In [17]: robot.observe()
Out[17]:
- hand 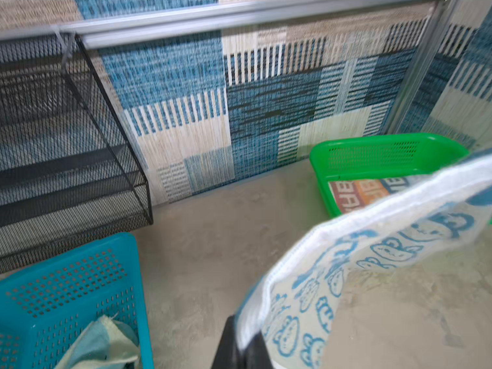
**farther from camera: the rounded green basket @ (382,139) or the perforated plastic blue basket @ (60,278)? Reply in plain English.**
The rounded green basket is further away.

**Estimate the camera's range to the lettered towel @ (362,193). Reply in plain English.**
I'd estimate 55.2 cm.

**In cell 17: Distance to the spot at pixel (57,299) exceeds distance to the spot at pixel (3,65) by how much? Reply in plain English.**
Estimated 10.8 cm.

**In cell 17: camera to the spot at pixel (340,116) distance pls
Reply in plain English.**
Roughly 66.4 cm from the viewpoint.

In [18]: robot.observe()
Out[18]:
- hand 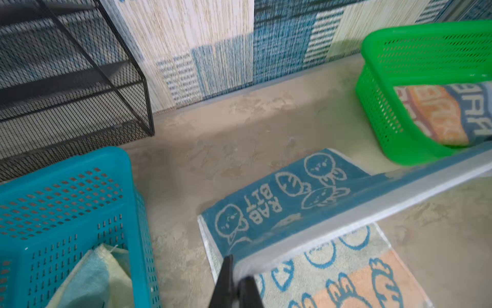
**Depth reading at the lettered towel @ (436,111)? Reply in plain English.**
It's 31.9 cm away.

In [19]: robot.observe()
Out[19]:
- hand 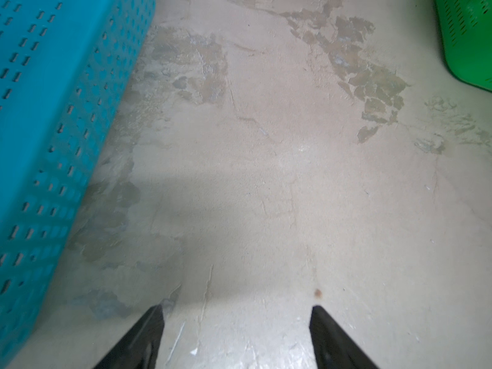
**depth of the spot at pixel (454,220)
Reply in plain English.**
That's 23.1 cm.

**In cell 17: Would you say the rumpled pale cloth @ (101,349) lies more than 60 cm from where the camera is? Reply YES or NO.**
NO

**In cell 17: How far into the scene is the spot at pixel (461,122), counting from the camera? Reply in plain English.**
It's 58.4 cm away.

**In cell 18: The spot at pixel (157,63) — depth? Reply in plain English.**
Roughly 32.6 cm.

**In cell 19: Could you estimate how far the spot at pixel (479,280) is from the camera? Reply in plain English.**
Close to 22.0 cm.

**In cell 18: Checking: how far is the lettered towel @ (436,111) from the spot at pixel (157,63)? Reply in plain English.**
Around 52.9 cm, point to point.

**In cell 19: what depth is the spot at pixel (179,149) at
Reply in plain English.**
I'd say 17.6 cm.

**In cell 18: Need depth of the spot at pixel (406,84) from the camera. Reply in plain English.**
The depth is 38.9 cm.

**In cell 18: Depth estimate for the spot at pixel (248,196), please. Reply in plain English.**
It's roughly 28.8 cm from the lens.

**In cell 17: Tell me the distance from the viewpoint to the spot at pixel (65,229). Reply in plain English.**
That's 51.2 cm.

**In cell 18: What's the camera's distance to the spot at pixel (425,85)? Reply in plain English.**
Approximately 35.3 cm.

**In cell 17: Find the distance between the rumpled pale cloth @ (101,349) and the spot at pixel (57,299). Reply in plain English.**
Around 14.4 cm, point to point.

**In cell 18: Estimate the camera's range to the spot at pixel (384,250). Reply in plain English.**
25.5 cm.

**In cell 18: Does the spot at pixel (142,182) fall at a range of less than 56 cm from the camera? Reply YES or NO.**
YES

